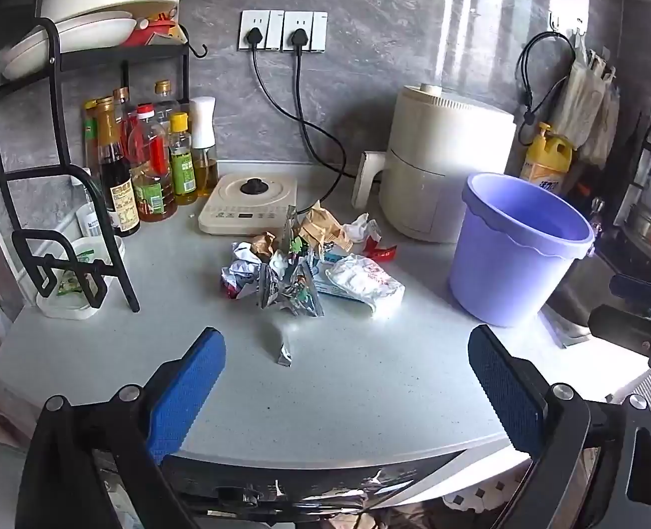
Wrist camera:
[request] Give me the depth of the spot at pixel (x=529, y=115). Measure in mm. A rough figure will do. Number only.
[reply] 551
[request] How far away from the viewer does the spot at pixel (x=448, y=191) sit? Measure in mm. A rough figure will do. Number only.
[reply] 458
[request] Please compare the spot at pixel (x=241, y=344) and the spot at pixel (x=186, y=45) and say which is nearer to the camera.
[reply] spot at pixel (x=241, y=344)
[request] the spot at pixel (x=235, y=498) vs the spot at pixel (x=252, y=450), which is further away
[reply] spot at pixel (x=235, y=498)
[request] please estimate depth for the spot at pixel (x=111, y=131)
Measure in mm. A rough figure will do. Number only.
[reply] 376
